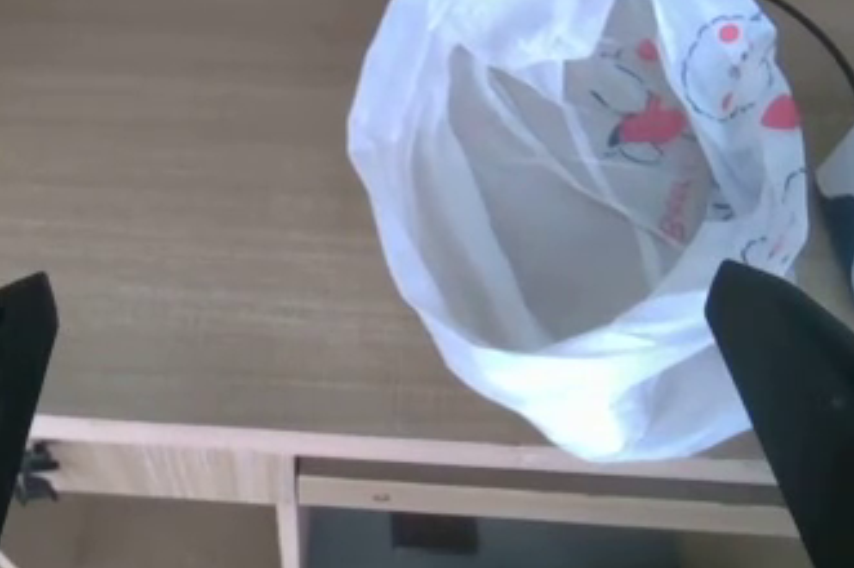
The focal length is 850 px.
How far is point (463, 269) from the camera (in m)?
0.48
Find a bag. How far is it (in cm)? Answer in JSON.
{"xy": [576, 145], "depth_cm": 54.7}
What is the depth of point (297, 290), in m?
0.49
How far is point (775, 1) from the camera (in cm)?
62.6
